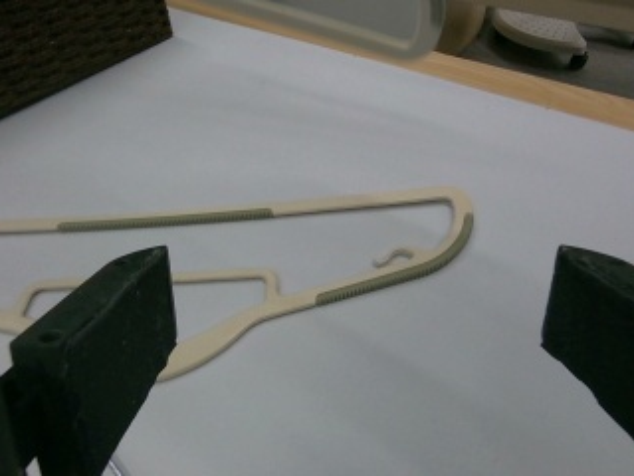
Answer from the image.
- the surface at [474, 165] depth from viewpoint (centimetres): 32.2
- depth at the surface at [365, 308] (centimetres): 24.1
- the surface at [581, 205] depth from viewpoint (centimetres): 28.8
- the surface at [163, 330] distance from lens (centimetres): 8.8
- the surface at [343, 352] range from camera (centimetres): 22.3
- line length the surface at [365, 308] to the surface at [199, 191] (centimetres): 15.5
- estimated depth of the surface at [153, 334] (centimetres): 8.5
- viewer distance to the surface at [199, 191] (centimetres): 31.7
